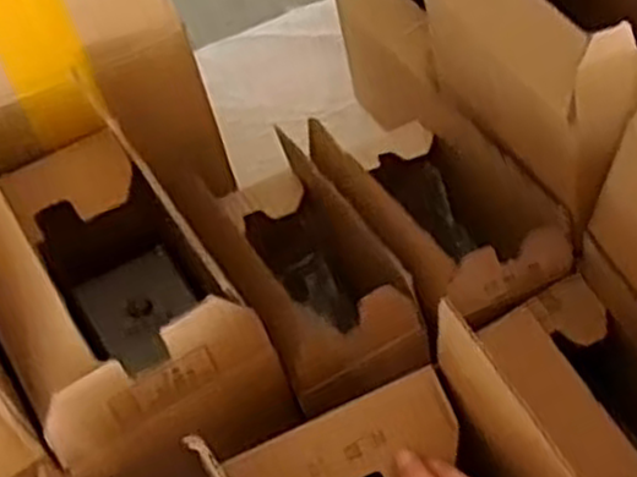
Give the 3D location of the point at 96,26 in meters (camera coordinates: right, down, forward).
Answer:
(-0.137, -0.133, 0.613)

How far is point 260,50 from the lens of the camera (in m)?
0.921

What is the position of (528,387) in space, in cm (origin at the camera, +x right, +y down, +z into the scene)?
(12.5, 8.8, 50.6)

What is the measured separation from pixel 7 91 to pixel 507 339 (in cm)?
36.0

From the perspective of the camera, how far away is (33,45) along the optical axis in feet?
2.003

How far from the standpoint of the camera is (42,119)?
0.639 m

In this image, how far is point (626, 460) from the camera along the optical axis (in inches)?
18.36

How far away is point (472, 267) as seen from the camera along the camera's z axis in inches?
21.37

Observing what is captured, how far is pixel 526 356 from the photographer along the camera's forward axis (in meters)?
0.520

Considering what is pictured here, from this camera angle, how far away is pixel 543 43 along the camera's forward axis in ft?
1.589

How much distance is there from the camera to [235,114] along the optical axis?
88.1cm

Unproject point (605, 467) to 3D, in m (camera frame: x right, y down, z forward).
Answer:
(0.159, 0.126, 0.463)

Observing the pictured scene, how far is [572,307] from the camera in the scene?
1.768ft
